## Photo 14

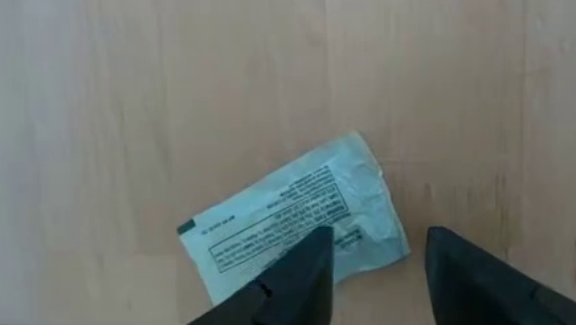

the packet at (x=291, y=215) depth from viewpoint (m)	0.111
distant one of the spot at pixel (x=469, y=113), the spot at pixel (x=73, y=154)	spot at pixel (x=73, y=154)
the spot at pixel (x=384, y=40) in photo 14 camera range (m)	0.099
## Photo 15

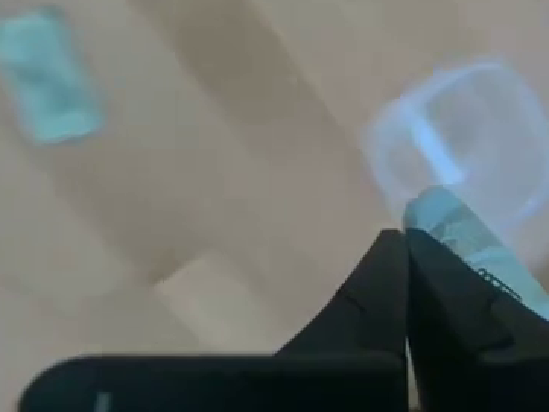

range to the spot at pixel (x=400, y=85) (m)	0.270
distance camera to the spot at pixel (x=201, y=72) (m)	0.259
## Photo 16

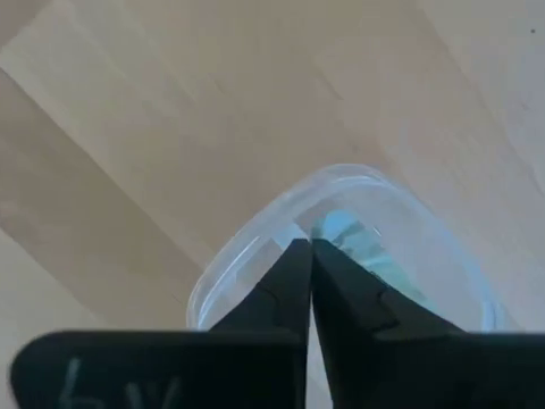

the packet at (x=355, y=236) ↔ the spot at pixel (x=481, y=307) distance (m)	0.079
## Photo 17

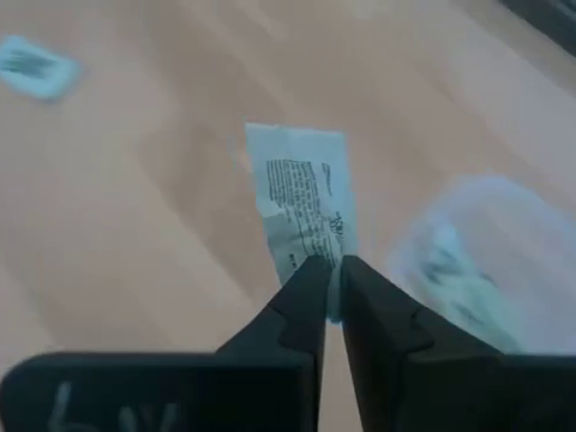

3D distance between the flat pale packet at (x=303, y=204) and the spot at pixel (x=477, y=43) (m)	0.255
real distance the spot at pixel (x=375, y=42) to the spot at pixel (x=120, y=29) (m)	0.186
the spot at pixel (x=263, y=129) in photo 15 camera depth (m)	0.271
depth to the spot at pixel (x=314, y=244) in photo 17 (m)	0.111
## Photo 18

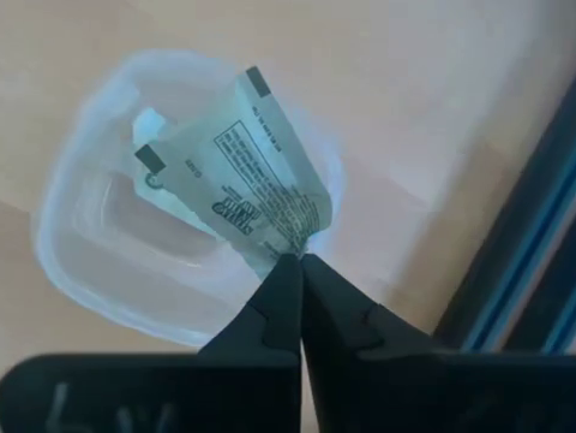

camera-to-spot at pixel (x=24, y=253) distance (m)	0.153
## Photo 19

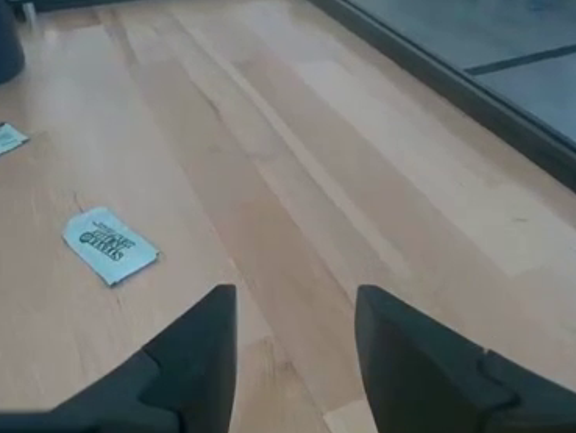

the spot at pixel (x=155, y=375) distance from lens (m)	0.064
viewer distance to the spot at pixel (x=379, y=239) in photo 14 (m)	0.104
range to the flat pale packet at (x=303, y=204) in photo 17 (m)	0.114
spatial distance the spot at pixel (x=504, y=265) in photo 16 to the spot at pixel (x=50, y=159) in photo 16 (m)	0.215
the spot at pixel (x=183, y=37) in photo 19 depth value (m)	0.524
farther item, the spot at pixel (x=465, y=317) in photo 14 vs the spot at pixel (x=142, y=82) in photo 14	spot at pixel (x=142, y=82) in photo 14
